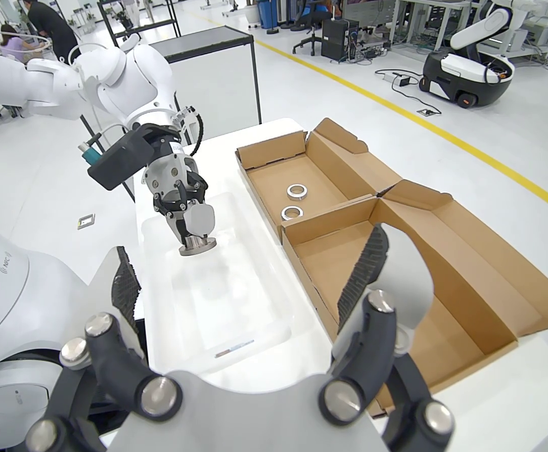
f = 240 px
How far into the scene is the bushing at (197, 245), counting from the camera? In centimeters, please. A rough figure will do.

34 centimeters

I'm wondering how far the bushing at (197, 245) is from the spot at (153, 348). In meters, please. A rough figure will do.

0.21 meters

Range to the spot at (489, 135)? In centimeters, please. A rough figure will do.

193 centimeters

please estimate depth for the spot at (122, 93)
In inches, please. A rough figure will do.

13 inches

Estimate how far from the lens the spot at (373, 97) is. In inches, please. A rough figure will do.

97 inches

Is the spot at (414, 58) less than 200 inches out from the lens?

yes

